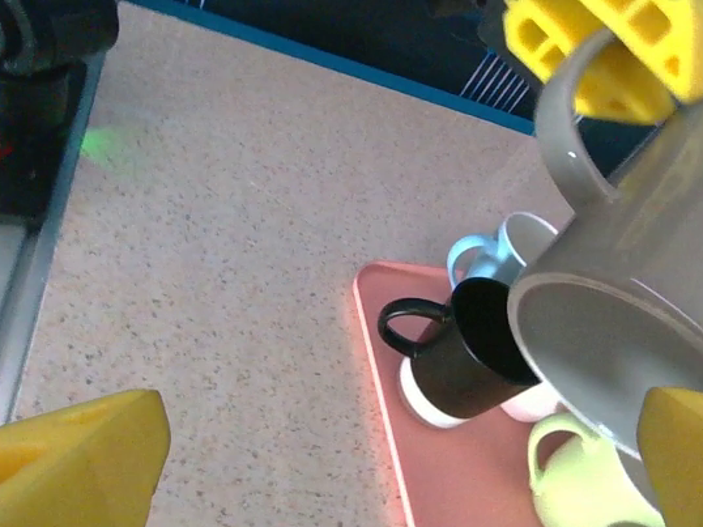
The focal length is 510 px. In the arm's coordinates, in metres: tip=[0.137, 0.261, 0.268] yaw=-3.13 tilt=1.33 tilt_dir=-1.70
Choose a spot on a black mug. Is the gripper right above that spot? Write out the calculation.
Black mug: at (465, 364)
Going straight down, the gripper lands: below the picture
Gap right in the picture ≈ 0.140 m
Gap up in the picture ≈ 0.143 m
Picture right, in the arm's axes = (cos(yaw), sin(yaw)) = (cos(-3.13), sin(-3.13)) = (-1.000, -0.012)
Picture up, in the arm's axes = (-sin(yaw), cos(yaw)) = (0.012, -1.000)
Move = gap right * picture right + gap up * picture up = 0.140 * (-1.000, -0.012) + 0.143 * (0.012, -1.000) = (-0.138, -0.145) m
Goal = tip + move = (0.137, 0.261) + (-0.138, -0.145) = (-0.001, 0.116) m
Length of the move = sqrt((-0.138)^2 + (-0.145)^2) = 0.200 m
Lined up (within 0.02 m)? 0.200 >= 0.02, so no
